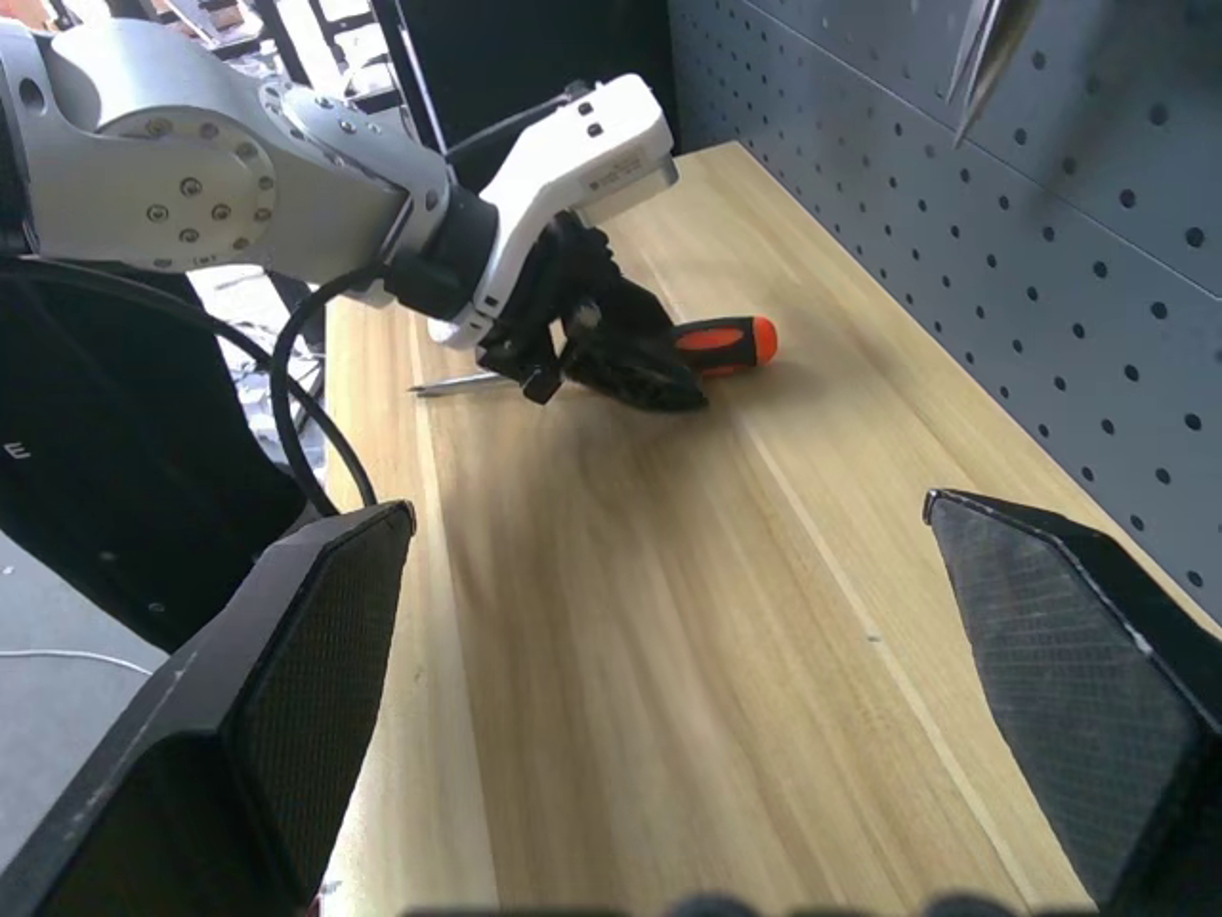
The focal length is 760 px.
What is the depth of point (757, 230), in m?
0.44
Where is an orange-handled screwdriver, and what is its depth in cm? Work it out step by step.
Pixel: (715, 344)
Edges: (680, 351), (777, 339)
Span in the image = sqrt((777 - 680)^2 + (351 - 339)^2) = 98 px
Actual span: about 4.6 cm
Depth = focal length * actual span / span in the image = 760 * 4.6 / 98 = 35.7 cm
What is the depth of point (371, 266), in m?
0.27
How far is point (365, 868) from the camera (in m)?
0.23
